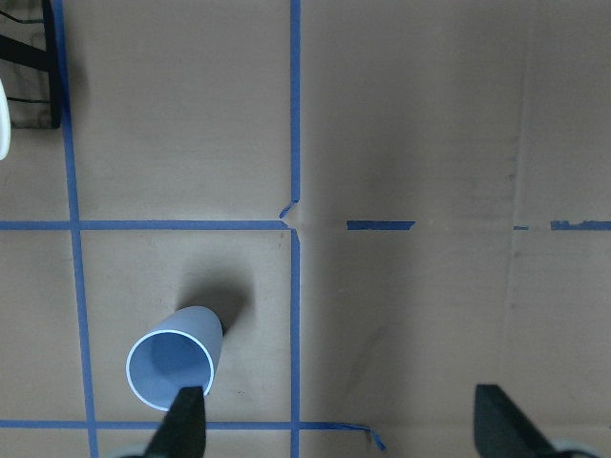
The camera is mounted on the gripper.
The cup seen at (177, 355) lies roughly thirty-six centimetres from the fingertips.
